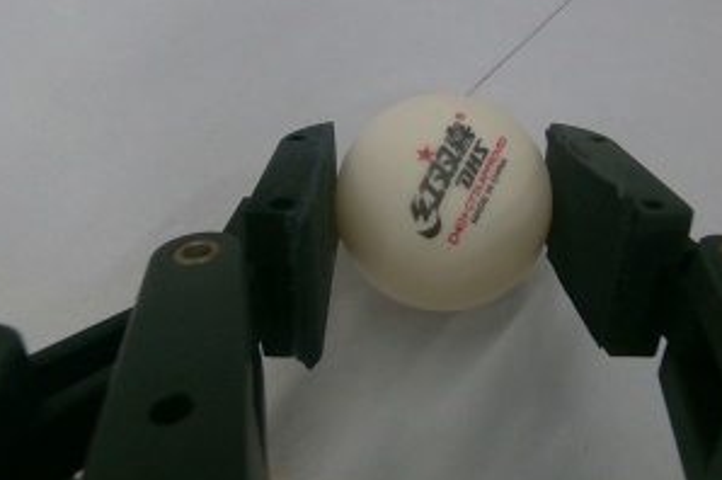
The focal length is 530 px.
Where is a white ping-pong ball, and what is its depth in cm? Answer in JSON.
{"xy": [444, 204], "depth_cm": 9.0}
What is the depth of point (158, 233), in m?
0.11
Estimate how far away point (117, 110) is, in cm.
12.1
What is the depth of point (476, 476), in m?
0.10
